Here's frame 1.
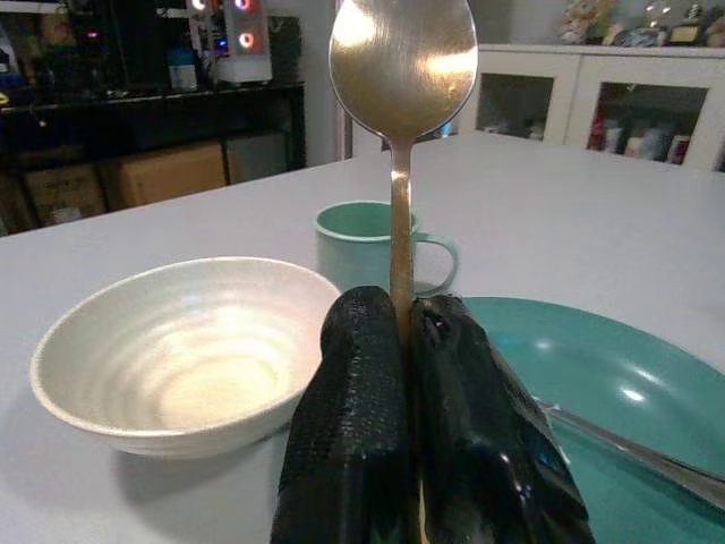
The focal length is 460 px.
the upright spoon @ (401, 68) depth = 12.0 centimeters
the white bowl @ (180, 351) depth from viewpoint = 27.0 centimeters
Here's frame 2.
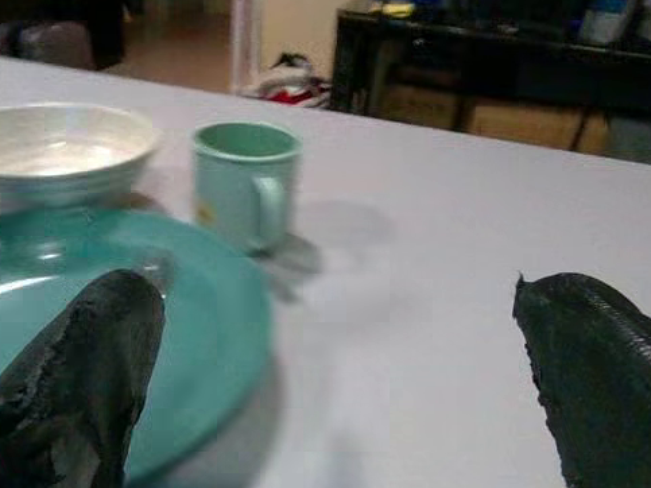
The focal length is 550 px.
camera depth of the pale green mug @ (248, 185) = 36.1 centimeters
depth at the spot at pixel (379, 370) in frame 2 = 30.5 centimeters
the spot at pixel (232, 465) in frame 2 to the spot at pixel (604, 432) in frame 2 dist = 19.3 centimeters
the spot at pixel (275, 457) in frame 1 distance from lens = 23.0 centimeters
